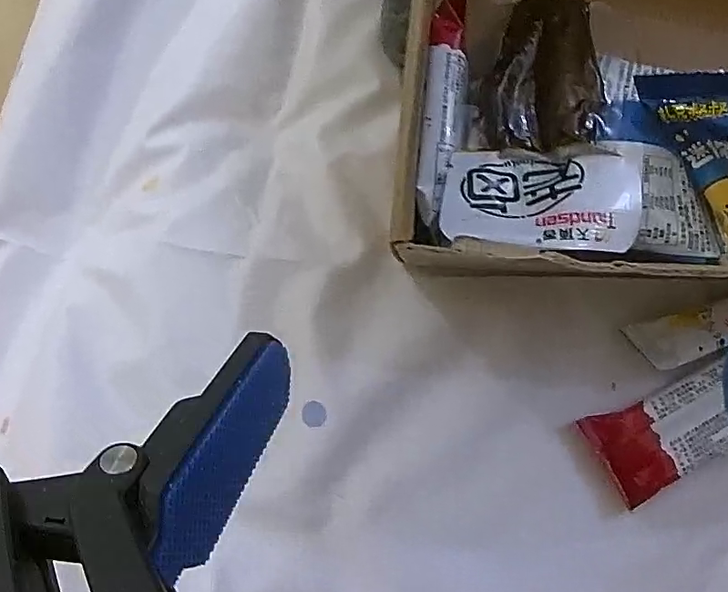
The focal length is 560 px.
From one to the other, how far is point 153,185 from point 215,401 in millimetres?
190

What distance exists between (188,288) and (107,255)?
49mm

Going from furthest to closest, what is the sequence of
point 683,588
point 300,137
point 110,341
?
1. point 300,137
2. point 110,341
3. point 683,588

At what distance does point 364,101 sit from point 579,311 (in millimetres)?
140

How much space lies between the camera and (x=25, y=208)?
26.1 centimetres

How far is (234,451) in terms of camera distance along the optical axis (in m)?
0.098

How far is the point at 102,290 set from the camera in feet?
0.789

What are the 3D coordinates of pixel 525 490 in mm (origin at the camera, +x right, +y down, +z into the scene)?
(58, 78, 206)

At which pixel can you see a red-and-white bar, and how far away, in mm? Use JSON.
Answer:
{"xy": [661, 432], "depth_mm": 192}

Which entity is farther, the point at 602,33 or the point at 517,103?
the point at 602,33

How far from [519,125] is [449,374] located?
0.332ft

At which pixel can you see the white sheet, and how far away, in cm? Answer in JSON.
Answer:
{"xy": [181, 11], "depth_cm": 28.3}

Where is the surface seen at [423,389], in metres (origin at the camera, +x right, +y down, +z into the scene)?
(0.022, 0.037, 0.220)

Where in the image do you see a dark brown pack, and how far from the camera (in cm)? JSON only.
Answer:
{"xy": [544, 77], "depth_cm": 20.2}

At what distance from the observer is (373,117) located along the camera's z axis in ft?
0.844

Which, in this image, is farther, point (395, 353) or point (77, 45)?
point (77, 45)

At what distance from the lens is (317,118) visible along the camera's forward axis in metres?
0.260

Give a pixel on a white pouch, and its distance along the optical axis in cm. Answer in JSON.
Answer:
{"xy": [544, 197], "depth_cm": 18.4}

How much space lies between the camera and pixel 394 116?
0.841 ft

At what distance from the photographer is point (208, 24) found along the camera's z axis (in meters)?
0.277

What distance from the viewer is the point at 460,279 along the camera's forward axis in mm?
230
